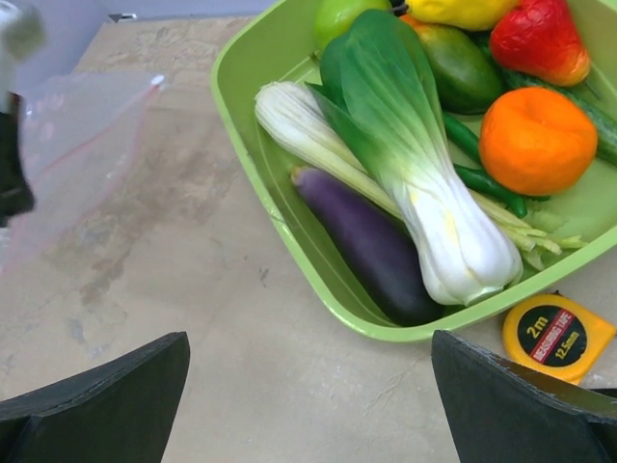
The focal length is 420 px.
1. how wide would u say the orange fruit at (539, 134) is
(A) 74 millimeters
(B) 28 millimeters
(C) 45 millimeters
A
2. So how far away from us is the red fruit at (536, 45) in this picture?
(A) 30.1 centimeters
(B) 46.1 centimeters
A
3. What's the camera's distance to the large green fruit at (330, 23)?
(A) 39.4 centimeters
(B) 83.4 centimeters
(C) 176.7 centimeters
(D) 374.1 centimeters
A
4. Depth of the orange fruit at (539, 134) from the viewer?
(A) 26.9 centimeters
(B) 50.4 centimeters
A
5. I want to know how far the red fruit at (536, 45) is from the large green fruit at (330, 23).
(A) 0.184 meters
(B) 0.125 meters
A
